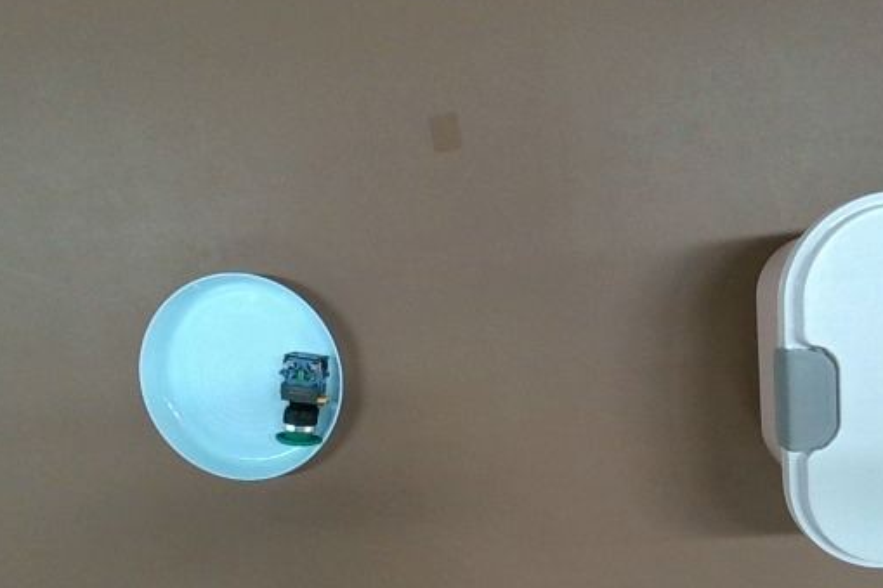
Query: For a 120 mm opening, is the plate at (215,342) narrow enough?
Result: no
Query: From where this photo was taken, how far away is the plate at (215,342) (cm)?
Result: 59.7 cm
